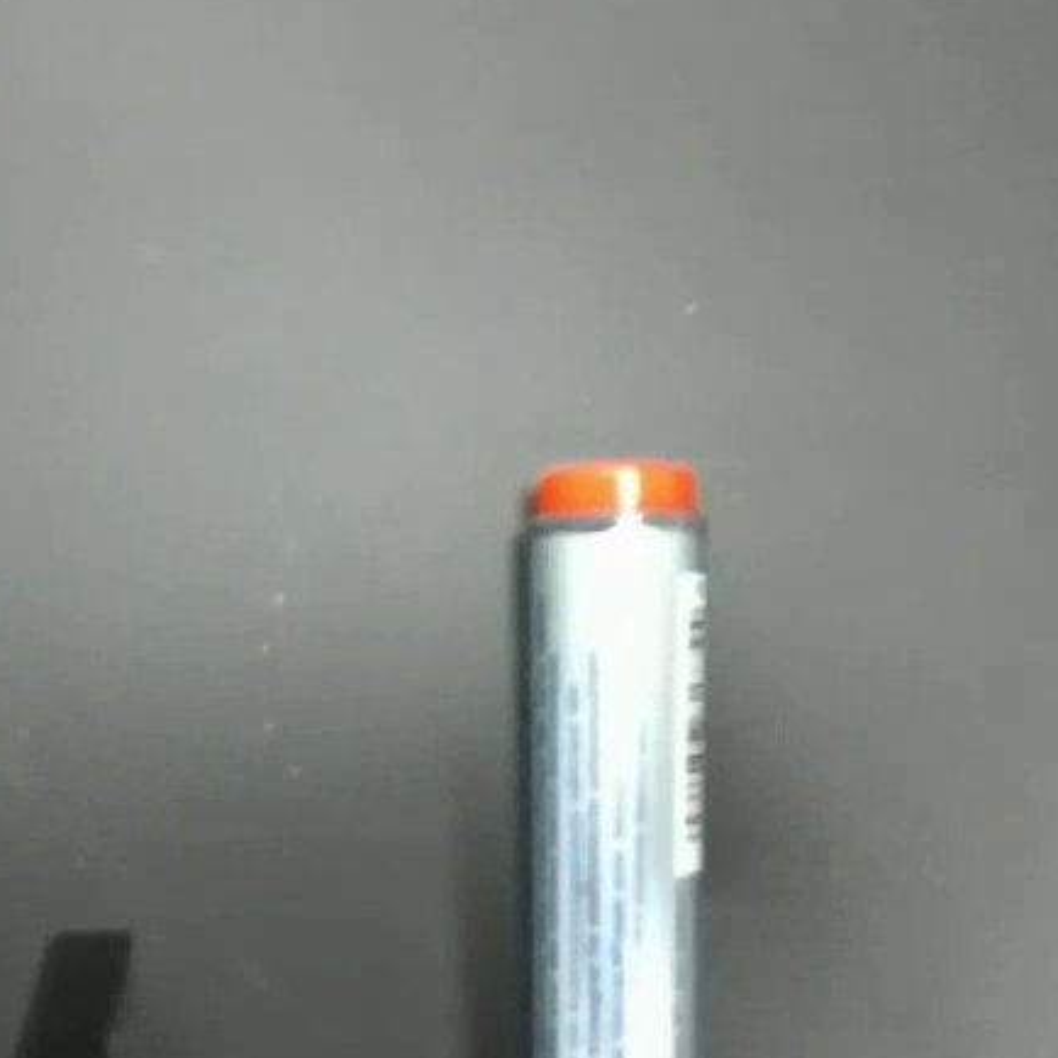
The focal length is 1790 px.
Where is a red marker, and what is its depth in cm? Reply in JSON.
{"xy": [613, 905], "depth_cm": 20.1}
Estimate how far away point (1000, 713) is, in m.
0.21
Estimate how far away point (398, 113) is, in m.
0.21
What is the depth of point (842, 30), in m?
0.21
